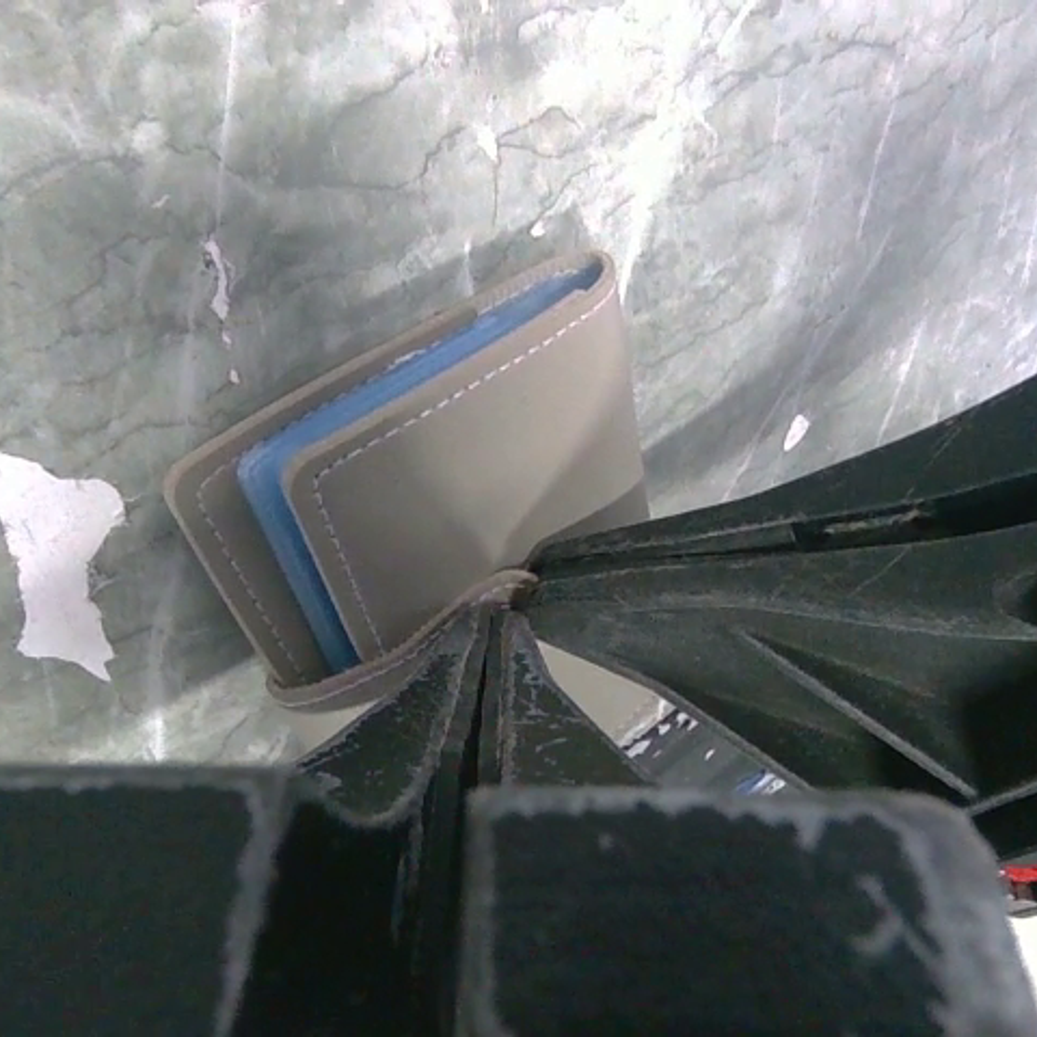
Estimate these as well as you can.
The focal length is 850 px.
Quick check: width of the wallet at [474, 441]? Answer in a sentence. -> Measured across, the wallet at [474, 441] comes to 4.2 centimetres.
